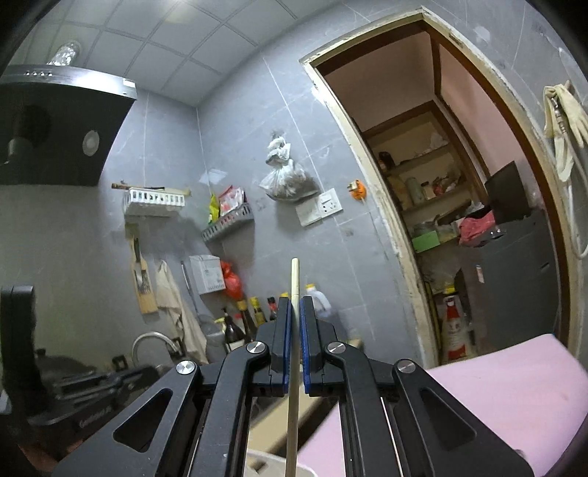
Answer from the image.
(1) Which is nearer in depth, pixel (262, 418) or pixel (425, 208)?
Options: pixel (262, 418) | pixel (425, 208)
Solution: pixel (262, 418)
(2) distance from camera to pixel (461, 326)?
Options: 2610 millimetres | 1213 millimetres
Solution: 1213 millimetres
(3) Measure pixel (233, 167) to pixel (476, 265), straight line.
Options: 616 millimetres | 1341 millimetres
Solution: 1341 millimetres
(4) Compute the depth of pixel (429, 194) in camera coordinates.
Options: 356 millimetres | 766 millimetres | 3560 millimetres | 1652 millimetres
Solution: 1652 millimetres
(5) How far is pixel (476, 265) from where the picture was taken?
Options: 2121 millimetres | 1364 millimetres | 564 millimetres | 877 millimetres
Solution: 877 millimetres
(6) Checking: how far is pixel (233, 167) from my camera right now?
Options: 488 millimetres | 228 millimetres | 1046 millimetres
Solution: 1046 millimetres
